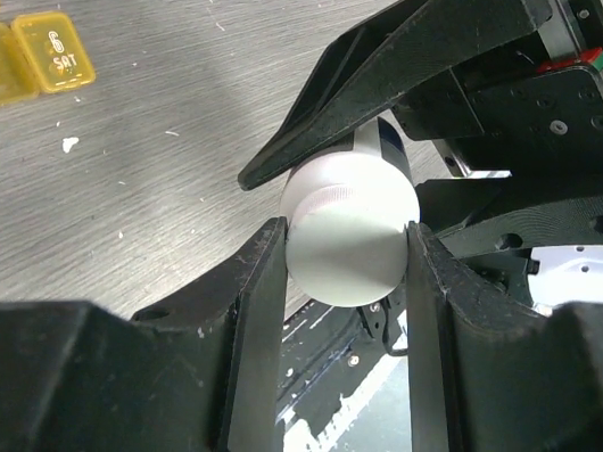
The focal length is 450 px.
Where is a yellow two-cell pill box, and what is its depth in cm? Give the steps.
Position in the image: (47, 35)
Opposite edges: (29, 62), (79, 37)
Size in pixels = √((79 − 29)² + (62 − 37)²) = 56 px
Real size ≈ 2.8 cm
Distance = focal length × real size ÷ size in pixels = 450 × 2.8 ÷ 56 = 22.5 cm
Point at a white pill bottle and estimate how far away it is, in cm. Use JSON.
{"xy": [347, 200], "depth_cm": 13.1}
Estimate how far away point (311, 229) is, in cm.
13.3
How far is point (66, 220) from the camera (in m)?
0.259
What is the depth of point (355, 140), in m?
0.162
